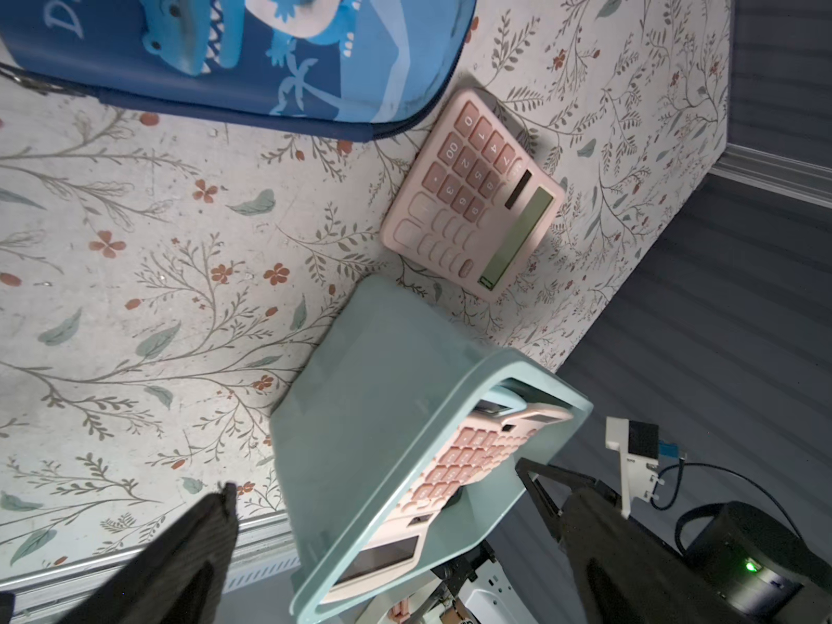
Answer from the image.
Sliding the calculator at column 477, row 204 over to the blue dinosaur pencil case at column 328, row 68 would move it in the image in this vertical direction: up.
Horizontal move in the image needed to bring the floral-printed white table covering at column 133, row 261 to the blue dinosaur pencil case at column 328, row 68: right.
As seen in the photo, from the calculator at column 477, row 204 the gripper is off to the left.
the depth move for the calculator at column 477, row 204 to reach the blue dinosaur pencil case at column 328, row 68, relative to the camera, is closer
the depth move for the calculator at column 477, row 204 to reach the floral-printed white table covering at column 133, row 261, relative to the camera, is closer
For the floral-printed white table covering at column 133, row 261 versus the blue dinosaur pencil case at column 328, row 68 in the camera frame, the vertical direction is down.
